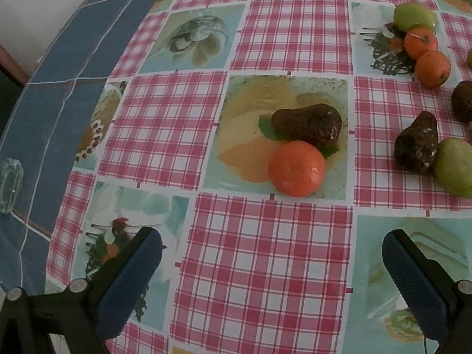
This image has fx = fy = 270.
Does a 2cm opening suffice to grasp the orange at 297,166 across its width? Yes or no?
No
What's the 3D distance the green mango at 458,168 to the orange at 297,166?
The distance separating the green mango at 458,168 and the orange at 297,166 is roughly 11.9cm.
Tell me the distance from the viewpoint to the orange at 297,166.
The orange at 297,166 appears at a camera distance of 17.9cm.
